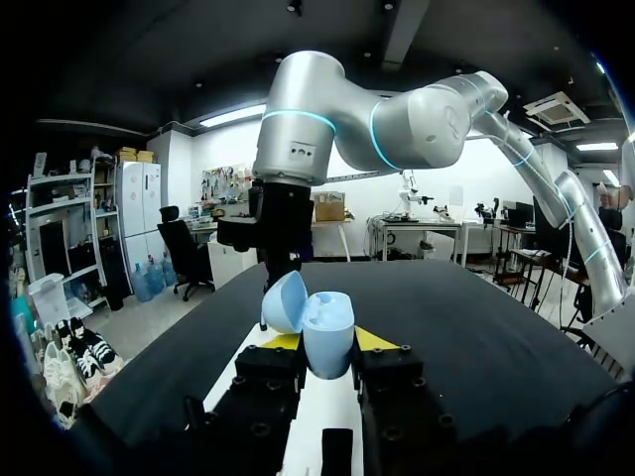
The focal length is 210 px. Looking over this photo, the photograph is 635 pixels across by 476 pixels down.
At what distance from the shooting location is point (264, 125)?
8.20 inches

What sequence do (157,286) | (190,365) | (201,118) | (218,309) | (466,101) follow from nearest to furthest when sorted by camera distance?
(466,101), (190,365), (218,309), (157,286), (201,118)

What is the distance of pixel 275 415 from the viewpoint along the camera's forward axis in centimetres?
5.2

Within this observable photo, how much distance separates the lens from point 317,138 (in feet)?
0.691

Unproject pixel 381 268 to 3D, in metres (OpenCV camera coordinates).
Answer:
(0.145, 0.054, 0.604)

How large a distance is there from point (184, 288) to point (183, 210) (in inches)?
59.06

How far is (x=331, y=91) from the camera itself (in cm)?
19.6

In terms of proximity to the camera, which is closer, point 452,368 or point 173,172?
point 452,368

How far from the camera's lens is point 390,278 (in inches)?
20.68

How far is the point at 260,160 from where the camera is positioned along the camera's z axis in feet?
0.701

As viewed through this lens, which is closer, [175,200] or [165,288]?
[165,288]

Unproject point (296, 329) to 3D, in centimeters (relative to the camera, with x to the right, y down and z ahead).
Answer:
(-1.9, 4.3, 10.6)

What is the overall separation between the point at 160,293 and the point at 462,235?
13.972ft

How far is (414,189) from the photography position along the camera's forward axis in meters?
2.524

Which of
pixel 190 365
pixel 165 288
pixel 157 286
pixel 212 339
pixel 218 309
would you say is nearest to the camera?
pixel 190 365

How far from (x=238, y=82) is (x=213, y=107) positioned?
599 millimetres

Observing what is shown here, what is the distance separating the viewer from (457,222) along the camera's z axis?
2.233m

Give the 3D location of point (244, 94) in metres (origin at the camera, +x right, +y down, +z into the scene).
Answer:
(-1.327, -2.355, 2.323)

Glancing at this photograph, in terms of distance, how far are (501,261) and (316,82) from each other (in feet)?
10.995

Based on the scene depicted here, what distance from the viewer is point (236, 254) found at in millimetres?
2037

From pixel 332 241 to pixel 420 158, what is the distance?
292.0cm

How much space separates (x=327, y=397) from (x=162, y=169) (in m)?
3.932

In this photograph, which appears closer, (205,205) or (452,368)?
(452,368)
